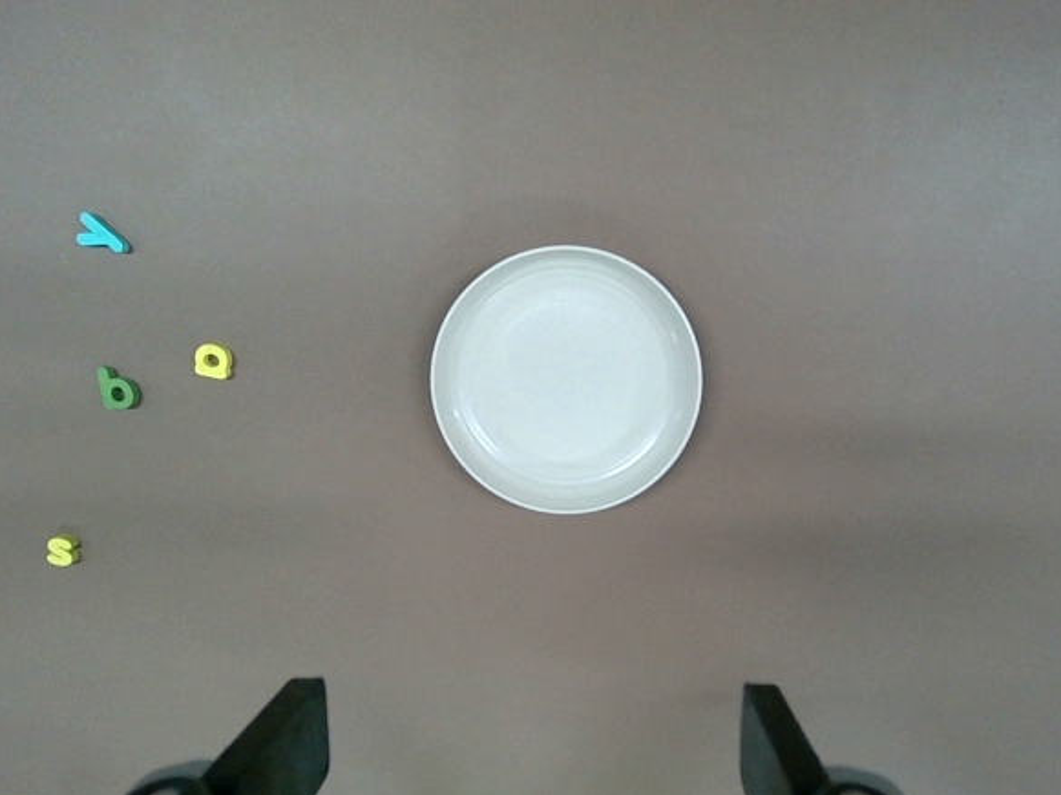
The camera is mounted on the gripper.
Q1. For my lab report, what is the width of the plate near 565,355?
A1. That'd be about 19.7 cm.

